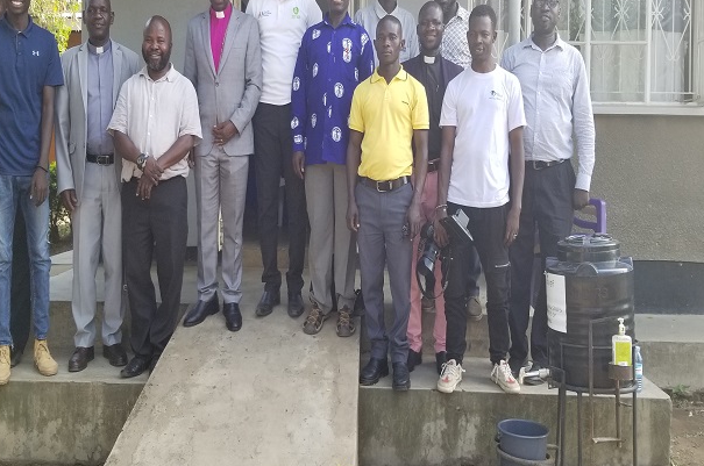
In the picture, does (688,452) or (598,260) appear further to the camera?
(688,452)

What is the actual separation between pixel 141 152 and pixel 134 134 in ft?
0.43

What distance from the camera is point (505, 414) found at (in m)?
4.30

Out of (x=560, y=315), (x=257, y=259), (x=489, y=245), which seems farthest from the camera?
(x=257, y=259)

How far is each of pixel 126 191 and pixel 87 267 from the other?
0.51 meters

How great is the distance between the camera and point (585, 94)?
14.6 ft

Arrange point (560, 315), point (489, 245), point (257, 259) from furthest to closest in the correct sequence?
point (257, 259)
point (489, 245)
point (560, 315)

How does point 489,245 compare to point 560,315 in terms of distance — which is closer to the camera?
point 560,315

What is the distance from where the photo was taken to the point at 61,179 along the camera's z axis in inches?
177

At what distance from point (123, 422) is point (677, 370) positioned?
3.83 meters

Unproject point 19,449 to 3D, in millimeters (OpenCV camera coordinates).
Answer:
(-1927, 1253, 4477)

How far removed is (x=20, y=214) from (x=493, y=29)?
9.66 feet

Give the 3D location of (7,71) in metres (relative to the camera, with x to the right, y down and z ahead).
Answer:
(-1.93, -0.91, 4.31)

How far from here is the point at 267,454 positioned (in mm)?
3692

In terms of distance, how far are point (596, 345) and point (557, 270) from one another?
379 mm

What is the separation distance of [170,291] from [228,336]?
0.43m

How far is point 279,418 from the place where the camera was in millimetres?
3919

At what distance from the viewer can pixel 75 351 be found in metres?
4.68

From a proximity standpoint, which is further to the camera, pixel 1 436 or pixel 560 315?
pixel 1 436

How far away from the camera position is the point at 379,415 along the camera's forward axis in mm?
4334

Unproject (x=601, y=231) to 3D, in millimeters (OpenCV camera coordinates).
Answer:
(1297, -6, 4003)

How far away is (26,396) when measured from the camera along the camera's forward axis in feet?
14.6

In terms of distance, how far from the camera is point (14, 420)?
176 inches
